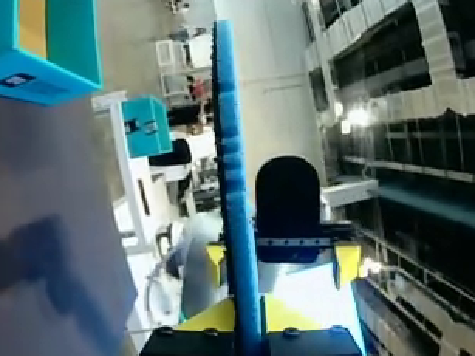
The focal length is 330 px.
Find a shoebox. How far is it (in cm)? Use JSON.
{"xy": [146, 123], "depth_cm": 149.7}
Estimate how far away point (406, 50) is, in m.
6.484
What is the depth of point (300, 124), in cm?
897.6
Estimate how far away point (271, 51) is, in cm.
877.3
